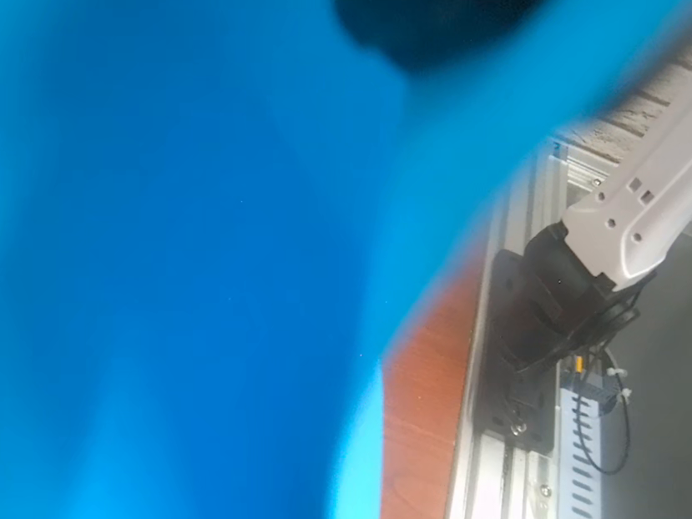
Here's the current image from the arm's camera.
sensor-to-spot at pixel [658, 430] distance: 21 inches
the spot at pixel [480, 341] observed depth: 21 inches
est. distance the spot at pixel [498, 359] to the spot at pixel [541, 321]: 2 inches
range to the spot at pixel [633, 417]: 21 inches
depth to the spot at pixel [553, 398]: 20 inches
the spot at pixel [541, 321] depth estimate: 19 inches
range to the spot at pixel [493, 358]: 20 inches
